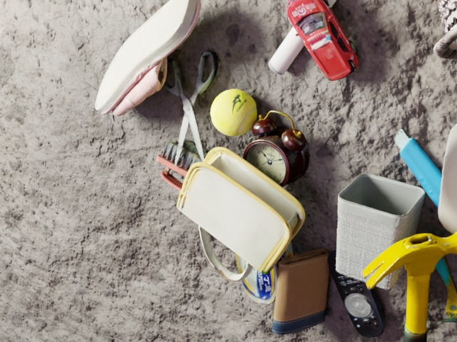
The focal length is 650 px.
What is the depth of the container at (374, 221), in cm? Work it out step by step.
Edge pixels: (363, 174), (363, 281)
Physical span ≈ 13.7 cm
Span in the image = 281 − 174 = 107 px
Distance = focal length × physical span ÷ span in the image = 650 × 13.7 ÷ 107 = 83.2 cm
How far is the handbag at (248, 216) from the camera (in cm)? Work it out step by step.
Edge pixels: (189, 167), (288, 244)
Physical span ≈ 17.3 cm
Span in the image = √((288 − 189)² + (244 − 167)²) = 125 px
Distance = focal length × physical span ÷ span in the image = 650 × 17.3 ÷ 125 = 90.0 cm
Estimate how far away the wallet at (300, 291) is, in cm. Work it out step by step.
Edge pixels: (306, 252), (298, 331)
Physical span ≈ 11.3 cm
Span in the image = √((306 − 298)² + (331 − 252)²) = 79 px
Distance = focal length × physical span ÷ span in the image = 650 × 11.3 ÷ 79 = 93.0 cm
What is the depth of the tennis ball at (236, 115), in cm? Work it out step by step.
Edge pixels: (209, 112), (257, 112)
Physical span ≈ 6.6 cm
Span in the image = 257 − 209 = 48 px
Distance = focal length × physical span ÷ span in the image = 650 × 6.6 ÷ 48 = 89.4 cm
